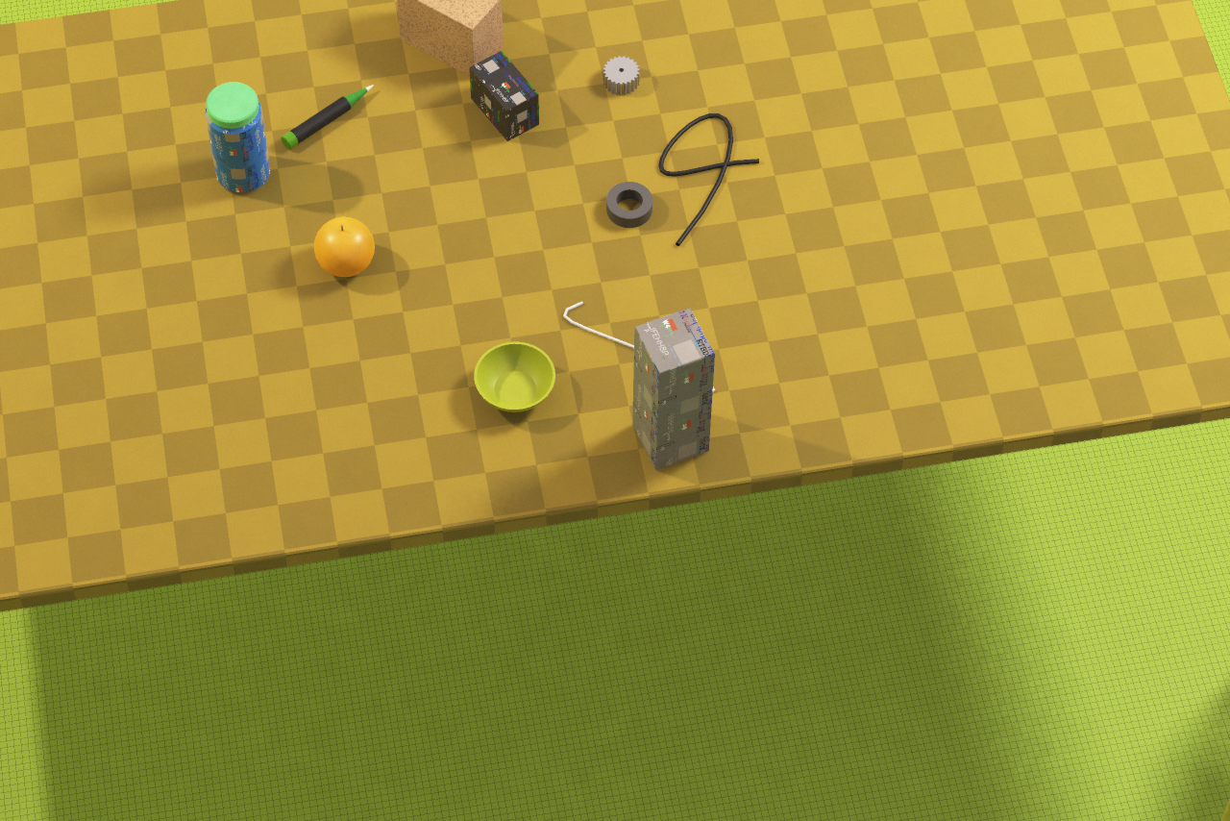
Where along the depth axis is the marker seen at (322, 118), counting from the camera?
[a] 12 feet
[b] 6 feet
a
Where along the depth axis is the box seen at (673, 387), counting from the camera?
[a] 3 feet
[b] 5 feet
[c] 22 feet
[d] 11 feet
d
Where along the depth axis is the spot at pixel (64, 464), counting from the camera?
[a] 20 feet
[b] 37 feet
[c] 68 feet
[d] 11 feet
d
Where along the depth axis is the spot at pixel (542, 460), counting from the camera?
[a] 22 feet
[b] 11 feet
[c] 6 feet
[d] 3 feet
b
Where along the depth axis is the spot at pixel (700, 356), counting from the camera?
[a] 23 feet
[b] 11 feet
b
Where along the depth axis is the spot at pixel (721, 1), counting from the camera?
[a] 27 feet
[b] 13 feet
b
Report the depth value at the spot at pixel (1116, 234).
[a] 119 feet
[b] 26 feet
[c] 12 feet
[d] 55 feet
c
